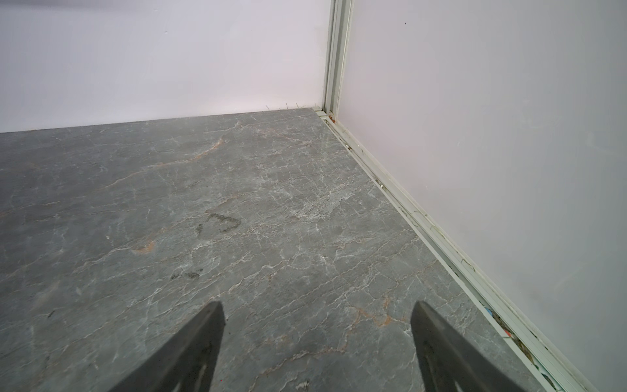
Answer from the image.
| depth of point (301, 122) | 19 inches. |
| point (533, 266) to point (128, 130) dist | 25 inches. |
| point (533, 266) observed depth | 10 inches. |
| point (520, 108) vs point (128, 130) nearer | Point (520, 108). |
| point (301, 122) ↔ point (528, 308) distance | 18 inches. |
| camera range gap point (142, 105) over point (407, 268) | 8 inches. |
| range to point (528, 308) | 10 inches. |
